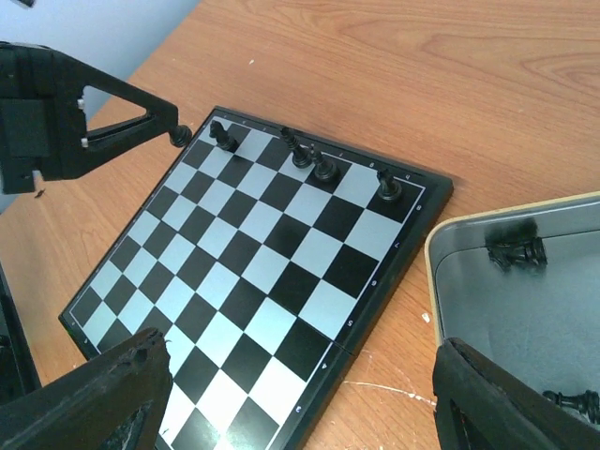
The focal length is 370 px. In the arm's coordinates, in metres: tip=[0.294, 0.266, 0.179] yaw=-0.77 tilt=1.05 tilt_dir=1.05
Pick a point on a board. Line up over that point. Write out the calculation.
Board: at (265, 267)
Going straight down, the gripper lands at: (411, 395)
Error right in the image ≈ -0.099 m
Error up in the image ≈ 0.095 m
Image right, in the arm's axes = (cos(yaw), sin(yaw)) = (cos(-0.77), sin(-0.77)) = (0.718, -0.696)
Image up, in the arm's axes = (-sin(yaw), cos(yaw)) = (0.696, 0.718)
Move = error right × image right + error up × image up = -0.099 × (0.718, -0.696) + 0.095 × (0.696, 0.718) = (-0.005, 0.137) m
Goal = tip + move = (0.294, 0.266) + (-0.005, 0.137) = (0.289, 0.403) m
Length of the move = √((-0.005)² + 0.137²) = 0.137 m
Lined up already (within 0.02 m)? 0.137 ≥ 0.02, so no
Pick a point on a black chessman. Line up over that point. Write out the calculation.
Black chessman: at (226, 141)
Going straight down, the gripper lands at: (411, 395)
Error right in the image ≈ -0.146 m
Error up in the image ≈ 0.236 m
Image right, in the arm's axes = (cos(yaw), sin(yaw)) = (cos(-0.77), sin(-0.77)) = (0.718, -0.696)
Image up, in the arm's axes = (-sin(yaw), cos(yaw)) = (0.696, 0.718)
Move = error right × image right + error up × image up = -0.146 × (0.718, -0.696) + 0.236 × (0.696, 0.718) = (0.059, 0.271) m
Goal = tip + move = (0.294, 0.266) + (0.059, 0.271) = (0.353, 0.537) m
Length of the move = √(0.059² + 0.271²) = 0.277 m
Lined up already (within 0.02 m)? 0.277 ≥ 0.02, so no
